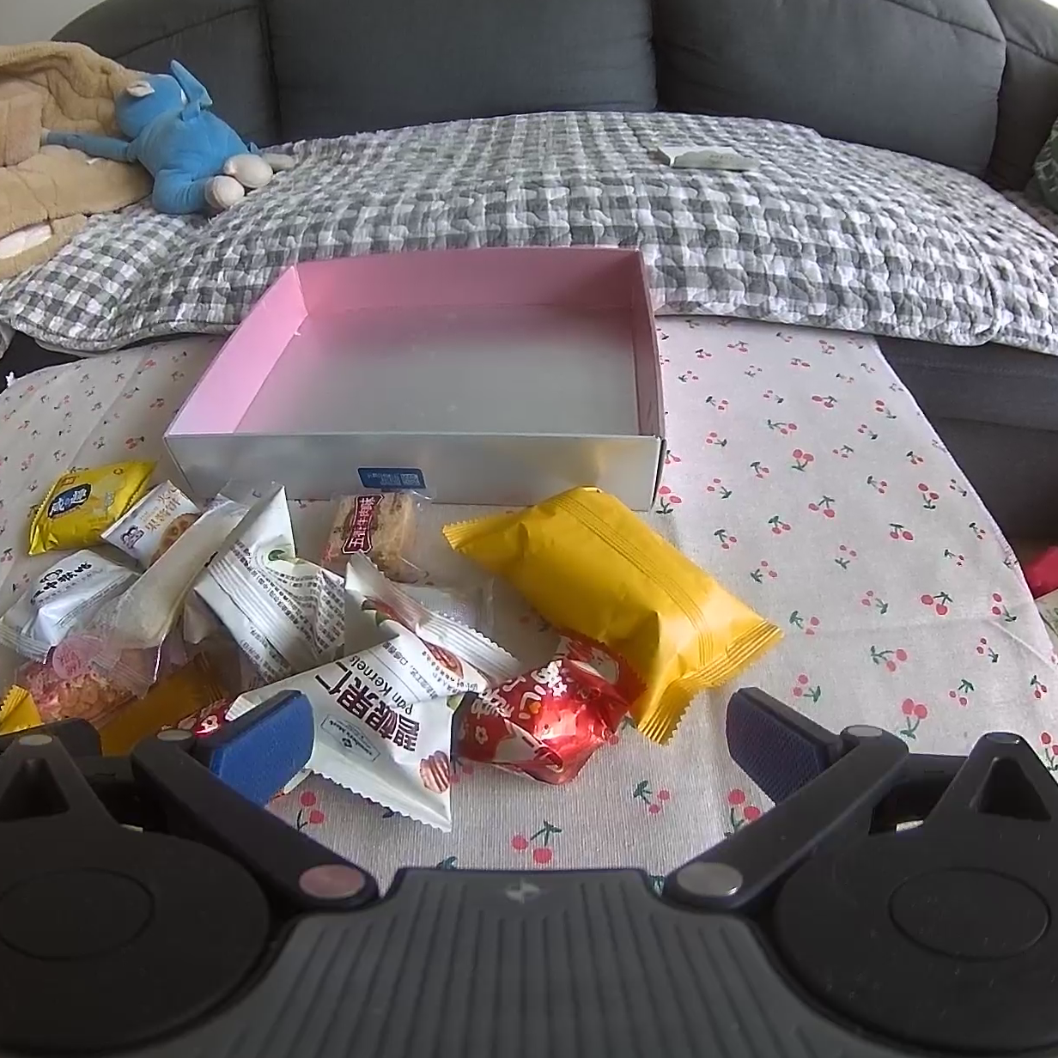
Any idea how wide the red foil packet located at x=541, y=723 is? Roughly 3.9 cm.
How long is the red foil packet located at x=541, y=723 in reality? Roughly 5.7 cm.
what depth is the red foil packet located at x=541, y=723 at Roughly 20.1 cm.
